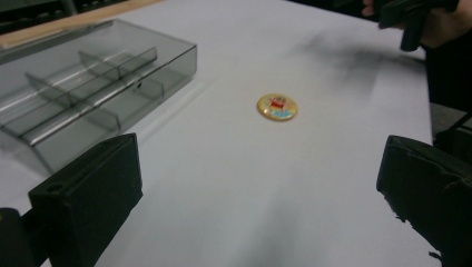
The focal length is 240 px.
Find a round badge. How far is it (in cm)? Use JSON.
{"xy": [277, 107], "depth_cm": 26.7}
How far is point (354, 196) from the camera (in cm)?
19.9
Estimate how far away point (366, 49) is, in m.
0.414
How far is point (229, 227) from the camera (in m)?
0.171
